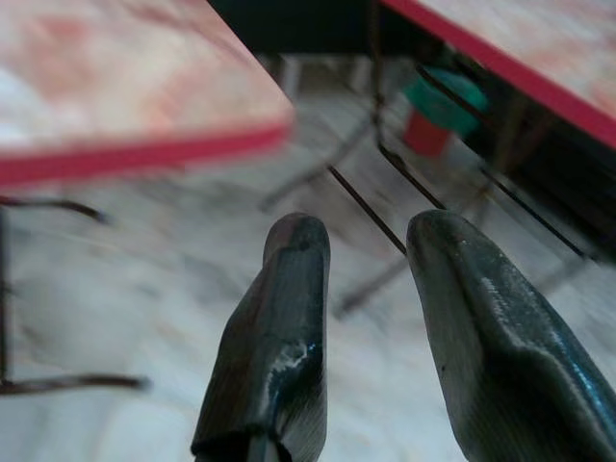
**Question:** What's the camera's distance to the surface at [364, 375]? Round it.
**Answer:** 0.88 metres.

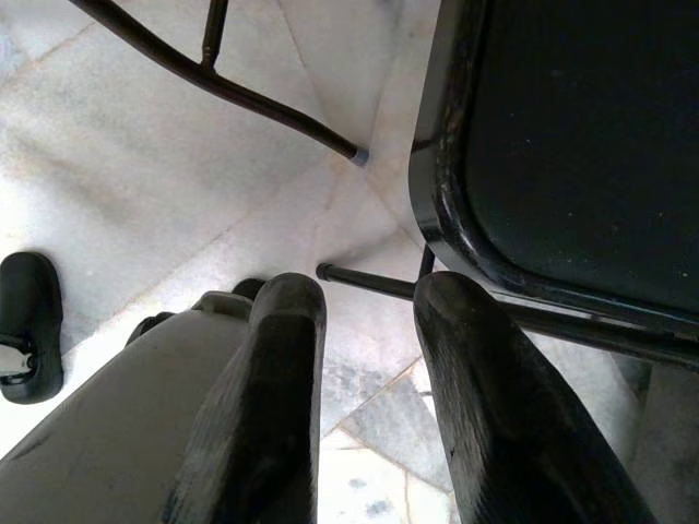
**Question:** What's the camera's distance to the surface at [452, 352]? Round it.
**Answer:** 0.07 metres.

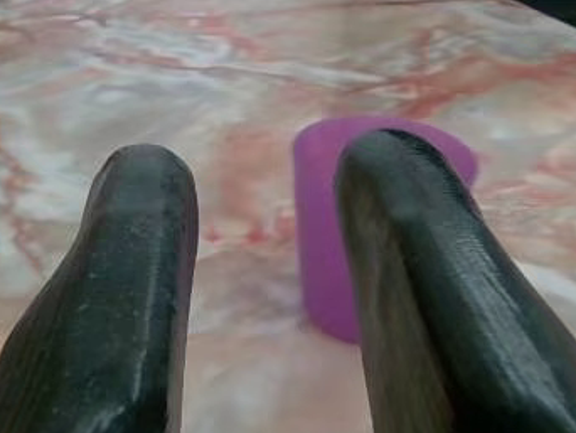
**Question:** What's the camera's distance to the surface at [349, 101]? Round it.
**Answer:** 0.54 metres.

